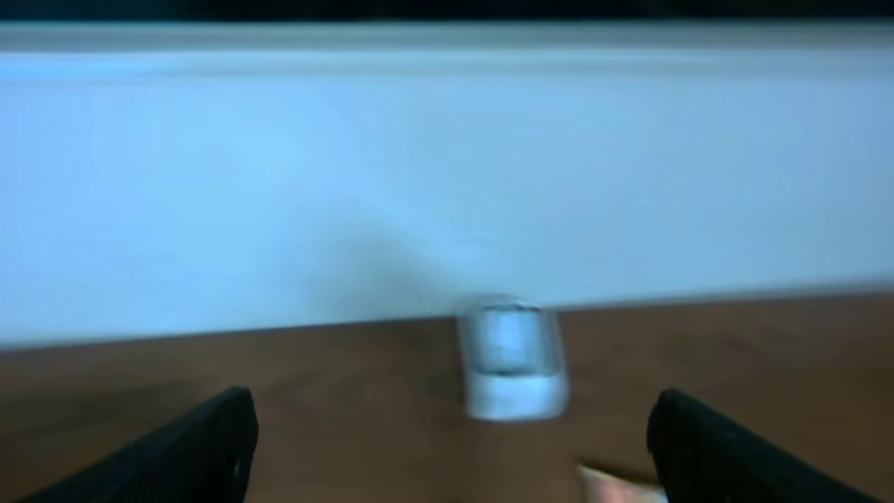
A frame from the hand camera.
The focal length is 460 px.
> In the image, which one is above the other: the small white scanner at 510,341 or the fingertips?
The small white scanner at 510,341.
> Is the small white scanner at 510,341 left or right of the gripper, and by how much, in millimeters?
69 millimeters right.
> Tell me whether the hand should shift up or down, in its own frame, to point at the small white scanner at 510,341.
Down.
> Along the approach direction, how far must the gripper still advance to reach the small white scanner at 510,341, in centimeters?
About 36.1 centimeters.
